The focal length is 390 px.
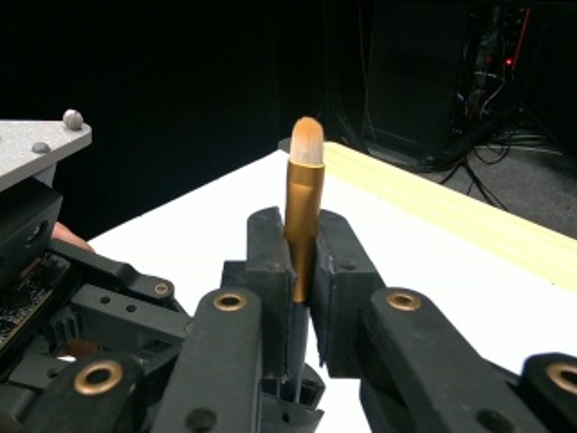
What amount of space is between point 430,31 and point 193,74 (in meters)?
0.846

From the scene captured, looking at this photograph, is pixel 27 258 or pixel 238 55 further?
pixel 238 55

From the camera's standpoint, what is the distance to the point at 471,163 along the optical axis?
5.751 feet

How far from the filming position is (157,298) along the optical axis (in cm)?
14.0

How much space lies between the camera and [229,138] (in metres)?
1.460

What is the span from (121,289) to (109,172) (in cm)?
111.8

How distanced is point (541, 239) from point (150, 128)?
107.2cm

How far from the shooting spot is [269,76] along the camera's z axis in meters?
1.498

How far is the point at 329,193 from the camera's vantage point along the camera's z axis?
0.523m

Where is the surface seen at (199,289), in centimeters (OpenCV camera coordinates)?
(-9.4, 7.6, 40.5)

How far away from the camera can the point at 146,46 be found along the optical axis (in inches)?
42.97

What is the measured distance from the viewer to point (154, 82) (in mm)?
1148

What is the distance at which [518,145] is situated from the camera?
1.819 meters

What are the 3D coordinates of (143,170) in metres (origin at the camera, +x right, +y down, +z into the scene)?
(-0.468, -0.148, 1.228)

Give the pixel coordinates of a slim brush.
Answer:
(303, 204)

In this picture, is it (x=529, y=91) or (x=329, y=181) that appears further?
(x=529, y=91)

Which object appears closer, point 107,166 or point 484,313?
point 484,313

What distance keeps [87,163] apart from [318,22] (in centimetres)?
90.3
